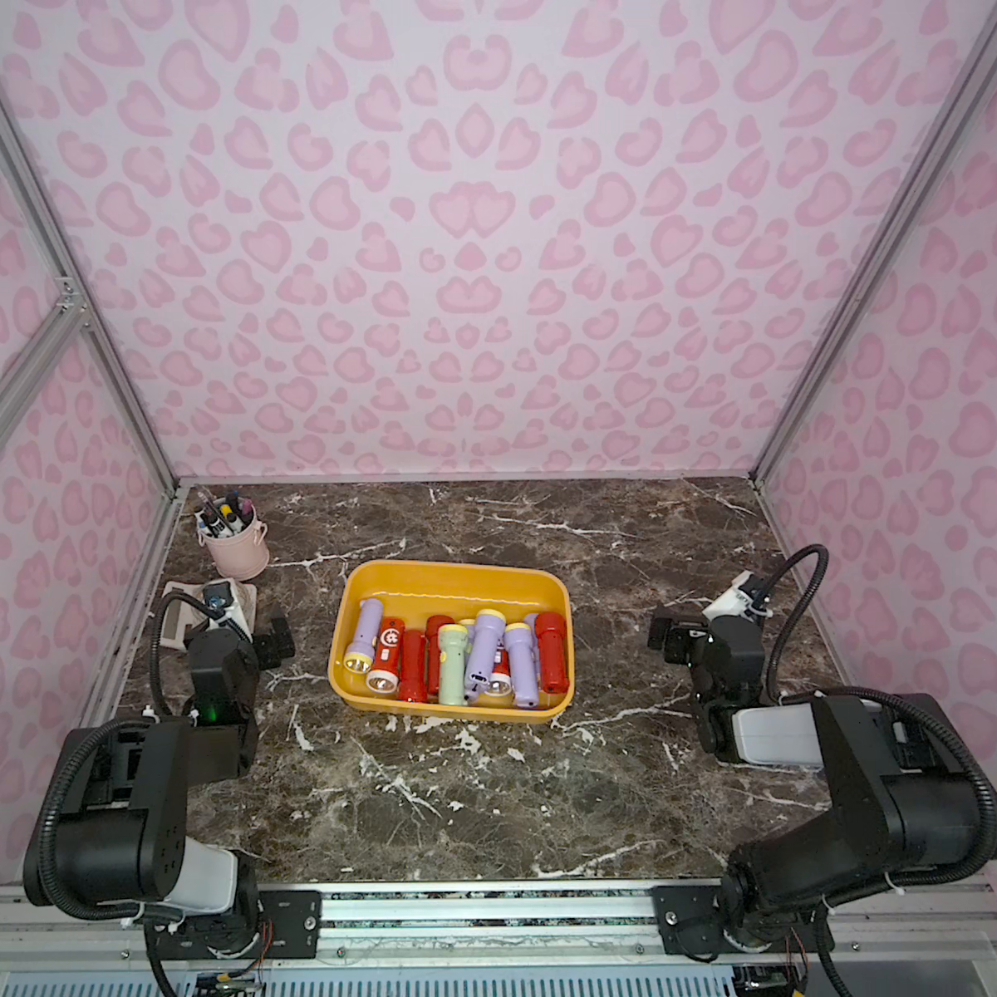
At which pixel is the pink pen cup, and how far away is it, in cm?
(240, 556), 105.5 cm
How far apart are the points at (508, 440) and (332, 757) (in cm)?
66.1
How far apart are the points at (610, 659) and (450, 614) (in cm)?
26.1
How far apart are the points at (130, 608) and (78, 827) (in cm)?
71.7
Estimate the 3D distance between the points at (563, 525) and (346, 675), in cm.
48.7
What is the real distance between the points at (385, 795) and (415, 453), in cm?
63.9
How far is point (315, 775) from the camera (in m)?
0.865
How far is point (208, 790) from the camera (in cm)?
85.8
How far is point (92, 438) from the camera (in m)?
1.027
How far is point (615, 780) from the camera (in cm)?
86.2
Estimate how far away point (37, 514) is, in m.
0.892
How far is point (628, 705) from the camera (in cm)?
93.2
